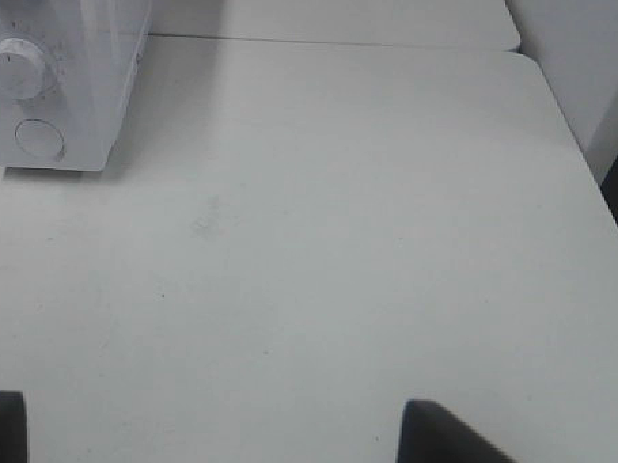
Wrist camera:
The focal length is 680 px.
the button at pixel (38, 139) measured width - 37 mm
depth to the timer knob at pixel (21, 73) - 451 mm
